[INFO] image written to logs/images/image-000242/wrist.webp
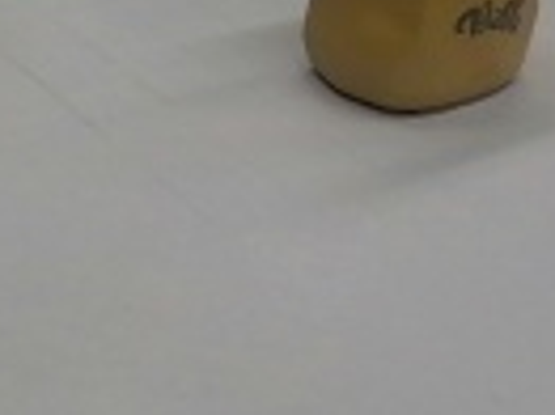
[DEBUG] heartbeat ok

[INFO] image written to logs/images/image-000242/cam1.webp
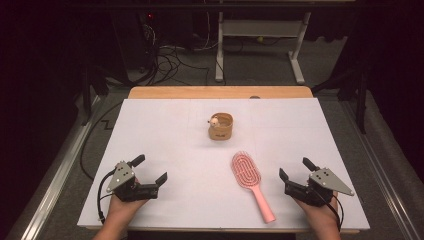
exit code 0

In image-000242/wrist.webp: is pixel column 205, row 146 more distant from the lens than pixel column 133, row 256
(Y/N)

Y

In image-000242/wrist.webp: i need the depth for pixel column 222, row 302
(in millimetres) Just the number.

229

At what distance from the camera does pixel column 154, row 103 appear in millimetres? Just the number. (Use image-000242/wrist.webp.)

323

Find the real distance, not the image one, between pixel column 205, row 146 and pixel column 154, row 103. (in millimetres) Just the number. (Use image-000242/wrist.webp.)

35

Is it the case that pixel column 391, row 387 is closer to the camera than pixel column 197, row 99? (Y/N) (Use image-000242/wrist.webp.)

Y

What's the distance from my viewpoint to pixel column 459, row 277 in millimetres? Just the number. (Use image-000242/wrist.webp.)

241

